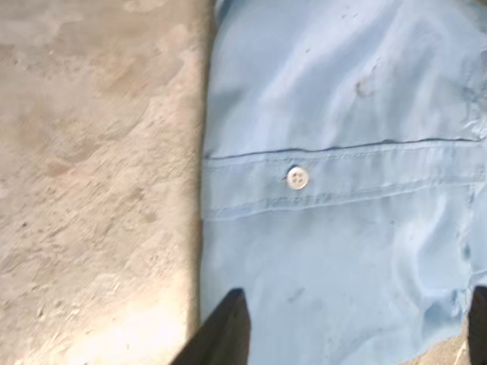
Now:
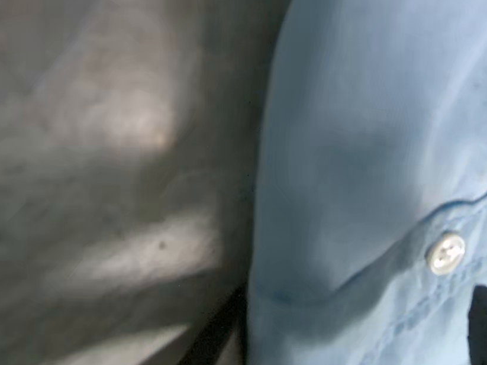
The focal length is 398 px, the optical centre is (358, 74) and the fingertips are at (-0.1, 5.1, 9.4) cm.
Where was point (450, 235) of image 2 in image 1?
[296, 167]
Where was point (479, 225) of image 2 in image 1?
[318, 167]
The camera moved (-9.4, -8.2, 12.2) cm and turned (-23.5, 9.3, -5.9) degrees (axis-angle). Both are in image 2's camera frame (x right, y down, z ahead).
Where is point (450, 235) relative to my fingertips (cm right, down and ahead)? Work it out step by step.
Same point in image 1: (296, 167)
Lens distortion: small
With the camera's turn undone = (296, 167) rotated by (23.5, -9.3, 5.9) degrees = (226, -9)
Shift in y = -9 - 235 = -244 px
Pixels from centre = -9 - 74 = -83 px
Depth = (focal length * move down - pixels from centre * move ahead) / shift = (398 * (-8.2) - (-83) * 12.2) / (-244) = (-3263.6 - (-1012.6)) / (-244) = -2251 / (-244) = 9.2 cm
Right of the camera: about 2.1 cm
Down from the camera: about 3.5 cm
From the fingertips = (right, down, depth) - fingertips = (2.1, 3.5, 9.2) - (-0.1, 5.1, 9.4) = (2.2, -1.6, -0.2) cm
Between the fingers? maybe
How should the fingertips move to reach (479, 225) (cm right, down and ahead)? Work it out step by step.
Same point in image 1: (318, 167)
Lens distortion: small
With the camera's turn undone = (318, 167) rotated by (23.5, -9.3, 5.9) degrees = (250, -7)
Shift in y = -7 - 225 = -232 px
Pixels from centre = -7 - 74 = -81 px
Depth = (focal length * move down - pixels from centre * move ahead) / shift = (398 * (-8.2) - (-81) * 12.2) / (-232) = (-3263.6 - (-988.2)) / (-232) = -2275.4 / (-232) = 9.8 cm
Right of the camera: about 3.0 cm
Down from the camera: about 3.5 cm
From the fingertips = (right, down, depth) - fingertips = (3.0, 3.5, 9.8) - (-0.1, 5.1, 9.4) = (3.1, -1.6, 0.4) cm
Between the fingers? maybe
